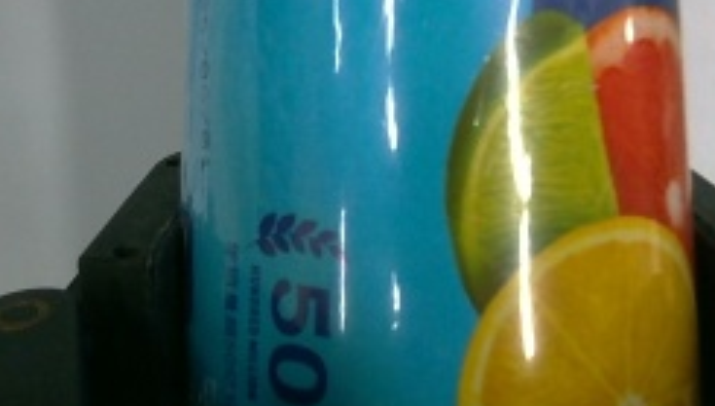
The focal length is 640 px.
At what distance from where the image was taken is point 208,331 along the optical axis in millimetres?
74

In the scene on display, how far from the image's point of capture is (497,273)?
0.211 ft

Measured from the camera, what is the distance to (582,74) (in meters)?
0.065

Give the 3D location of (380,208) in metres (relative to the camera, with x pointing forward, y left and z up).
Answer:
(0.064, -0.002, 0.000)

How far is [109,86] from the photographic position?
19.4 cm

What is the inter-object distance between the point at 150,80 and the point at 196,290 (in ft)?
0.457

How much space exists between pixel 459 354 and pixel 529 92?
27 mm

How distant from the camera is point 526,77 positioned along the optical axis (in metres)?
0.064

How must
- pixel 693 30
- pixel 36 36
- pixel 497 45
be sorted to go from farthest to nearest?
pixel 693 30 → pixel 36 36 → pixel 497 45

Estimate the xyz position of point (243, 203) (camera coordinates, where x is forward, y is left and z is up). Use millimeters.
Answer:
(69, 12, 0)

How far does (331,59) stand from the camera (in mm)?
64

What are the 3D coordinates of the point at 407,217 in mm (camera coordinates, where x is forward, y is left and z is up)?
(64, -5, -1)

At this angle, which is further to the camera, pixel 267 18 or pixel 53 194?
pixel 53 194

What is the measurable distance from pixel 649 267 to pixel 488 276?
1.8cm

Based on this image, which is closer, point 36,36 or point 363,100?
point 363,100

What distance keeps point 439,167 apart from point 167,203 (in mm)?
40

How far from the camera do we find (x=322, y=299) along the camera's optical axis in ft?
0.216

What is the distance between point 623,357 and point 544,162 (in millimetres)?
22

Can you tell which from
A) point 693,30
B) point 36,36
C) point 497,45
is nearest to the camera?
point 497,45

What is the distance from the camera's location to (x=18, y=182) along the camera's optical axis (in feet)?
0.619

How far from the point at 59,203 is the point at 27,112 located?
0.094ft

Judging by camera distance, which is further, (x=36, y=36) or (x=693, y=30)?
(x=693, y=30)

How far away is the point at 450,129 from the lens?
6.4cm
